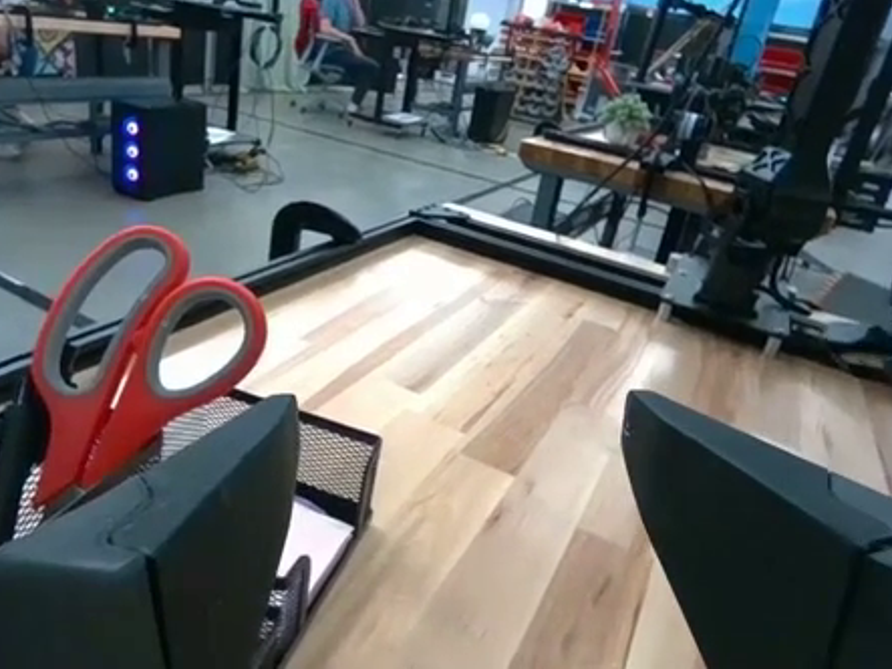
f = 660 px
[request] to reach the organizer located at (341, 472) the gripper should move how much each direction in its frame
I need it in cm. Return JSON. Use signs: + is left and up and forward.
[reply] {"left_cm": 4.8, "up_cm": -13.8, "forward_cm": 19.2}
